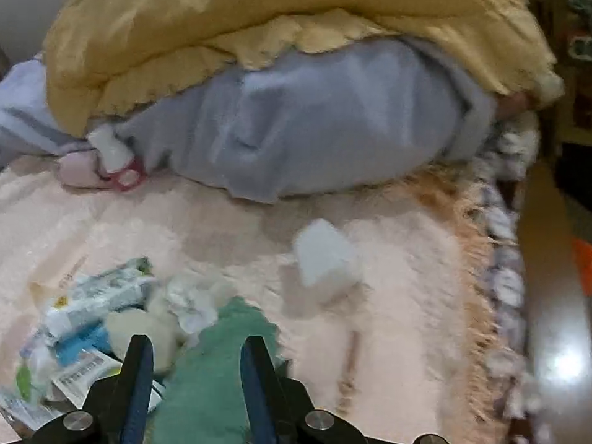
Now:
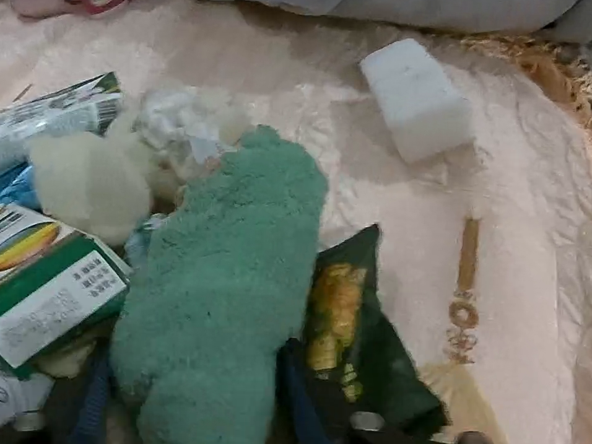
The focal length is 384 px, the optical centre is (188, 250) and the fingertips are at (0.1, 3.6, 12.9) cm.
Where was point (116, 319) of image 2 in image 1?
[155, 414]
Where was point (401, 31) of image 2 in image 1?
[333, 196]
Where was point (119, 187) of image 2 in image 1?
[159, 341]
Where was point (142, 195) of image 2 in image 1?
[172, 345]
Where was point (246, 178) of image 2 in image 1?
[229, 332]
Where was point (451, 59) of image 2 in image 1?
[362, 213]
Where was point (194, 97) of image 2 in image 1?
[197, 279]
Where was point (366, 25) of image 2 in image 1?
[309, 196]
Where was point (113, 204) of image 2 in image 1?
[157, 352]
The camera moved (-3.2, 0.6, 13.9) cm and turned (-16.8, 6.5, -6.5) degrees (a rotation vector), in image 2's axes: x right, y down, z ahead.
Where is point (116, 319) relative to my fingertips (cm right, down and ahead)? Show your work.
In image 1: (155, 414)
Lens distortion: too large to triangulate
Estimated depth ~ 11.8 cm
Right of the camera = (x - centre x) * depth / focal length = (116 - 188) * 11.8 / 384 = -2.2 cm
Down from the camera = (y - centre y) * depth / focal length = (319 - 250) * 11.8 / 384 = 2.1 cm
Offset = (right, down, depth) - fingertips = (-2.2, 2.1, 11.8) - (0.1, 3.6, 12.9) = (-2.3, -1.5, -1.1) cm
Between the fingers? maybe
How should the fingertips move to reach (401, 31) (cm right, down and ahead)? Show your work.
In image 1: (333, 196)
Lens distortion: too large to triangulate
Estimated depth ~ 19.5 cm
Right of the camera ~ 14.2 cm
Down from the camera ~ -14.6 cm
Offset = (right, down, depth) - fingertips = (14.2, -14.6, 19.5) - (0.1, 3.6, 12.9) = (14.1, -18.2, 6.6) cm
Between the fingers? no
